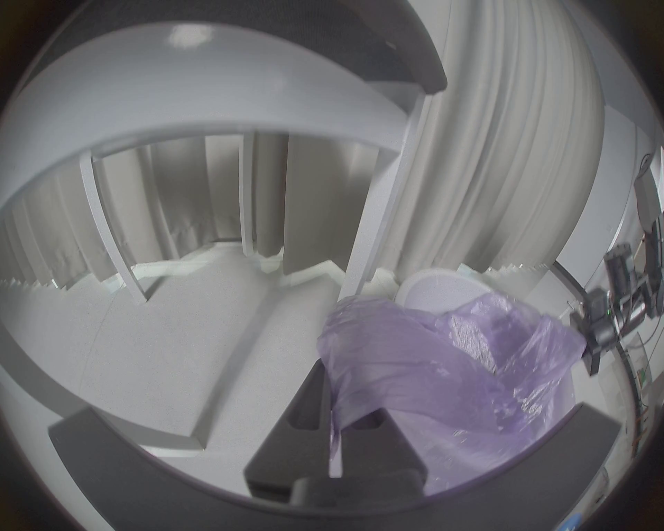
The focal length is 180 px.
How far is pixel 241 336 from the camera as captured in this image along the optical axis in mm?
337

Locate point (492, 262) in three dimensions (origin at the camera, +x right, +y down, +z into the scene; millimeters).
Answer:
(808, -22, 704)

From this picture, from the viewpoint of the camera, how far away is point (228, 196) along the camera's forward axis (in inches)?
17.77

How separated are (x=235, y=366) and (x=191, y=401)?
107mm

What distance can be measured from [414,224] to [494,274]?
0.750 meters

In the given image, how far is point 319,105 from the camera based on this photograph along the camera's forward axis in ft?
0.225

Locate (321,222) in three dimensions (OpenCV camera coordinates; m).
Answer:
(-0.022, -0.108, 0.436)

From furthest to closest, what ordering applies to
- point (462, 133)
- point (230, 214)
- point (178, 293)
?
point (230, 214) → point (178, 293) → point (462, 133)

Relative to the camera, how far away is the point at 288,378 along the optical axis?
294mm

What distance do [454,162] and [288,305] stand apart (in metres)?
0.518

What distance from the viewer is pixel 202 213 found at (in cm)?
43.4

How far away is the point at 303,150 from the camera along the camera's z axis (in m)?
0.298

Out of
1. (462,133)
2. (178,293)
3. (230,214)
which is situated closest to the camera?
(462,133)

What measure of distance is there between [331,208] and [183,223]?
40.7 cm

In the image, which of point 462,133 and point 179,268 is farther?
point 179,268

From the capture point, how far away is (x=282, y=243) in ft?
1.698

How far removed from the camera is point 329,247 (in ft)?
1.690

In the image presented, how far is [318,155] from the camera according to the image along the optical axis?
32.0 cm

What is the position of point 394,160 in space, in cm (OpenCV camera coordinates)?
(6.3, -10.5, 15.6)

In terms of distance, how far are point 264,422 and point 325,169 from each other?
490 millimetres

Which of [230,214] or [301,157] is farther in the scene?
[230,214]

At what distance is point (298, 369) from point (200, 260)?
441mm

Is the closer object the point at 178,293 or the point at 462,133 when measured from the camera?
the point at 462,133
